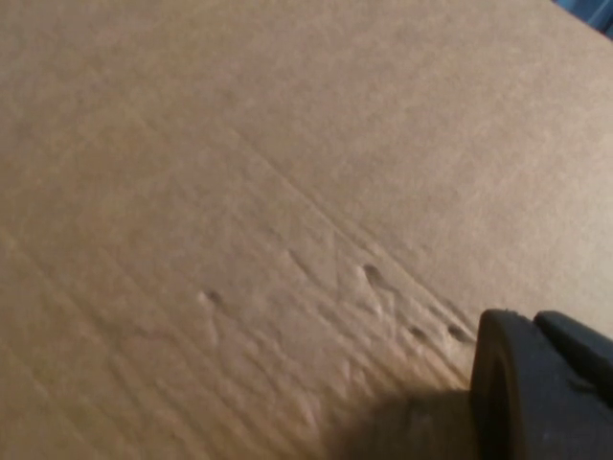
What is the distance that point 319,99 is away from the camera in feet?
0.67

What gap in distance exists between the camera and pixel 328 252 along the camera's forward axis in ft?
0.56

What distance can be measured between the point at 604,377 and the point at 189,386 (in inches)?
3.43

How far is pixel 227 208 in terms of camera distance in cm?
16.7

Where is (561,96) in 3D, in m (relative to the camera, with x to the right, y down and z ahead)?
(0.109, -0.059, 0.244)

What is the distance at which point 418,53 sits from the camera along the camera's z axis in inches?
9.25

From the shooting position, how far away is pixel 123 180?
0.534ft

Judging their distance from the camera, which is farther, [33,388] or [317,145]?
[317,145]

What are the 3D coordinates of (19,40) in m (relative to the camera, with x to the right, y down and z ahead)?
(-0.087, -0.061, 0.182)

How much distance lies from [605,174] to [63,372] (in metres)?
0.20

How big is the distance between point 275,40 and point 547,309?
0.435ft

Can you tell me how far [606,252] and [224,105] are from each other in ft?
0.46

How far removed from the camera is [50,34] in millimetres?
187

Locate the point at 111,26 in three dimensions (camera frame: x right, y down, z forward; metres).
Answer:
(-0.063, -0.071, 0.196)

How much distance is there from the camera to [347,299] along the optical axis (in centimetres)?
16.2

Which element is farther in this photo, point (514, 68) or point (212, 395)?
point (514, 68)

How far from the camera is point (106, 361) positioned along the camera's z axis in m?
0.13

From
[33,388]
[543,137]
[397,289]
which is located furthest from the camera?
[543,137]

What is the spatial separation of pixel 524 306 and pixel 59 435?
134 millimetres

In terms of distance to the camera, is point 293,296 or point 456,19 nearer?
point 293,296

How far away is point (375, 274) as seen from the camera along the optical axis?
0.17 meters

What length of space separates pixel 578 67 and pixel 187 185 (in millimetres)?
190

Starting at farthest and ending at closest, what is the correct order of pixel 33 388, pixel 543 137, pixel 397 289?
1. pixel 543 137
2. pixel 397 289
3. pixel 33 388
